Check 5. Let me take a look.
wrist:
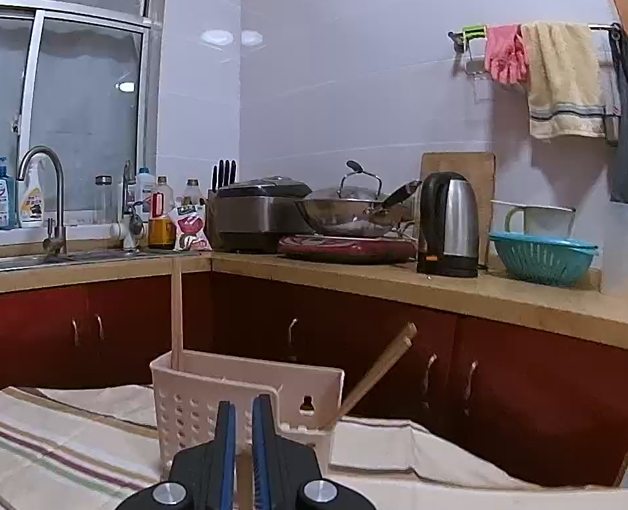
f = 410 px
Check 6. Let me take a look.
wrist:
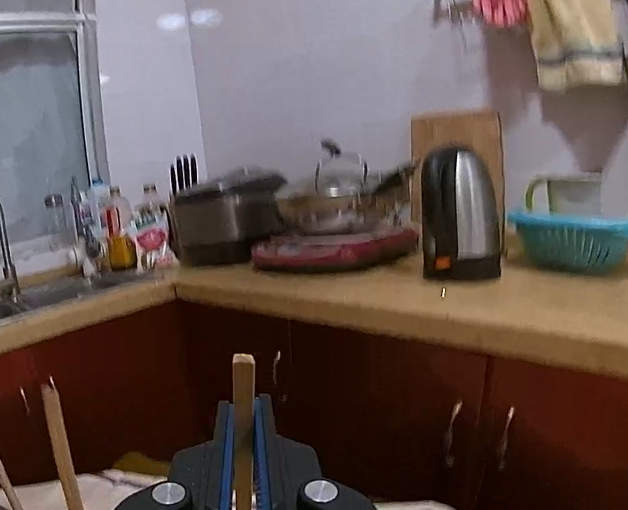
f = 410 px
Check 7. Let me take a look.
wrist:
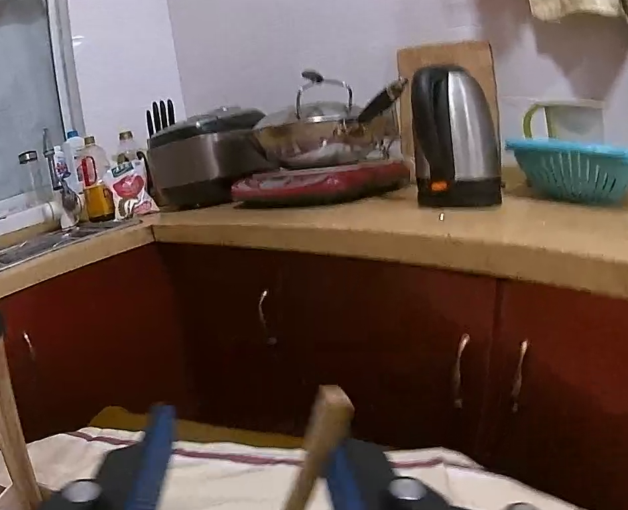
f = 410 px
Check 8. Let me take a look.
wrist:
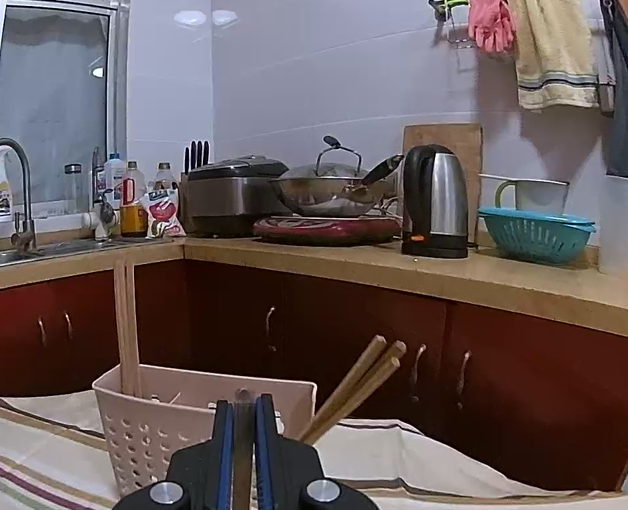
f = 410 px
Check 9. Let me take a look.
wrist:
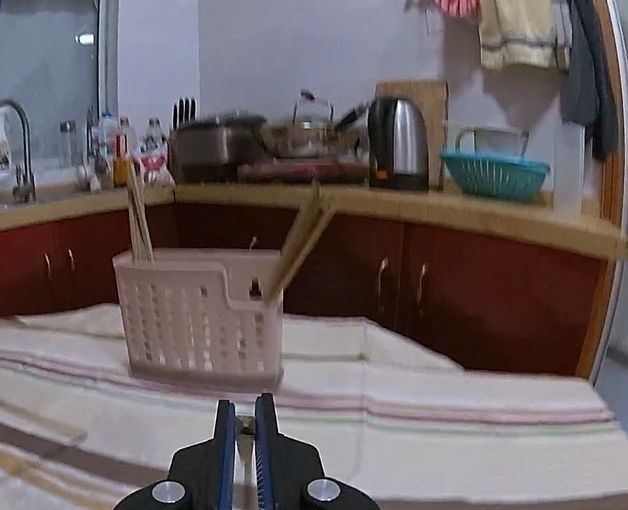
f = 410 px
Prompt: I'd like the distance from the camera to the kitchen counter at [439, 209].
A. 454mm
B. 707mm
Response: B

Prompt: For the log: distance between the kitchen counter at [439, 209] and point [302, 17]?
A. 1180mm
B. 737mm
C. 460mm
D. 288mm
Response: A

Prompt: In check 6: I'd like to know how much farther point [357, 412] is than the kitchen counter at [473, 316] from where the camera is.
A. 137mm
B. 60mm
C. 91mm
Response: A

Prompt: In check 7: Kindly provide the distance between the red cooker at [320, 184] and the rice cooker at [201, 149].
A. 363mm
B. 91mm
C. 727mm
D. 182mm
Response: A

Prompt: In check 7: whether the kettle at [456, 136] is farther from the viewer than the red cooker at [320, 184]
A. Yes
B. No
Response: B

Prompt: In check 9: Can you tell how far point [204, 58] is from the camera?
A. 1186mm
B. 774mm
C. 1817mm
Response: C

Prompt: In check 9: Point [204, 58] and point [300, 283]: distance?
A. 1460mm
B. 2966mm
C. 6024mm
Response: A

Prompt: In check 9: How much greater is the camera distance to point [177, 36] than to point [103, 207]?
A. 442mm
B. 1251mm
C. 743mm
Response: C

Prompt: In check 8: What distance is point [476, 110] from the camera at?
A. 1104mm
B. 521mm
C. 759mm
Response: A

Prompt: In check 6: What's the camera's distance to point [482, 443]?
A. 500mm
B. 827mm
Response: A

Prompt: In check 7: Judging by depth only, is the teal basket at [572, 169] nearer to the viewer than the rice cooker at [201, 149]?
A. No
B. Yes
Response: B

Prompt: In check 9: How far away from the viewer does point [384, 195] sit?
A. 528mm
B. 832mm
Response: B

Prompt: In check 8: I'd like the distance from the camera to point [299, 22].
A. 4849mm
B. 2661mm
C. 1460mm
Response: C

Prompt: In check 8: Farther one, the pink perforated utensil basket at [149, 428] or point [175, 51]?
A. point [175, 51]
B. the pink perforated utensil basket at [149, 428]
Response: A

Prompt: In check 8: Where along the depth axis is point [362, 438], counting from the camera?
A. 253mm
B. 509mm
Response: B

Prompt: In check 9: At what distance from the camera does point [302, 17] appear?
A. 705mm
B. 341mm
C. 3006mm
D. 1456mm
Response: D

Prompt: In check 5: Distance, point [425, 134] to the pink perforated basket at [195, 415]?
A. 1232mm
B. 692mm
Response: A

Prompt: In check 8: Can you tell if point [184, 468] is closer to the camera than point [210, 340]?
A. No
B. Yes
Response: B

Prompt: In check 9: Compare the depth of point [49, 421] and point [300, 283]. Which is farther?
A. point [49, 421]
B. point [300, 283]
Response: B

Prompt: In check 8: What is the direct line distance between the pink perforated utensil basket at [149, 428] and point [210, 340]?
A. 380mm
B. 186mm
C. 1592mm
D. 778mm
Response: D

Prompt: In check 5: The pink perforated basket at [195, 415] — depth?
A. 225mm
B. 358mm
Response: B

